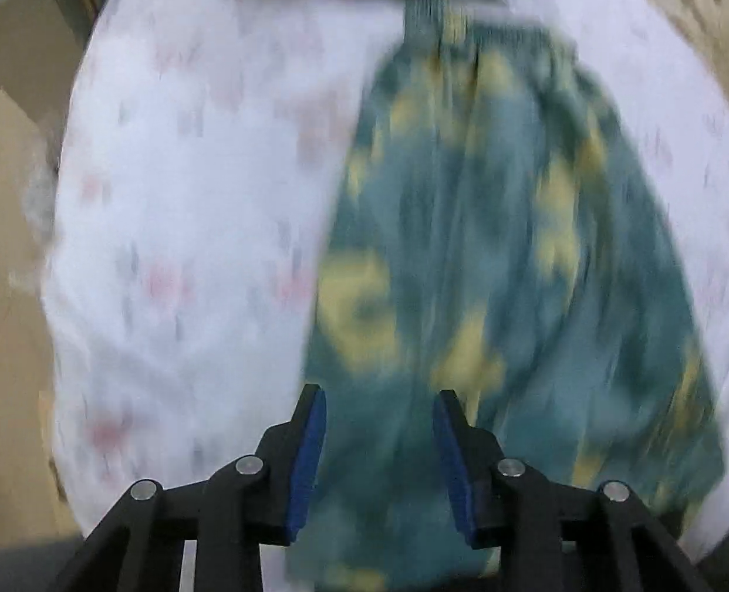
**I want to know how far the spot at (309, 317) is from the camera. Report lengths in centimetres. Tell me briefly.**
Approximately 18.8 centimeters.

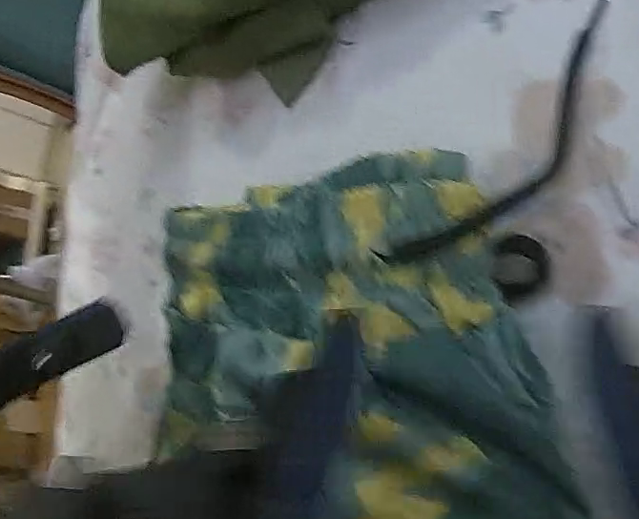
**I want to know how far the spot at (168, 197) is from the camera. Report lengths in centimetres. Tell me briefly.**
Approximately 36.4 centimeters.

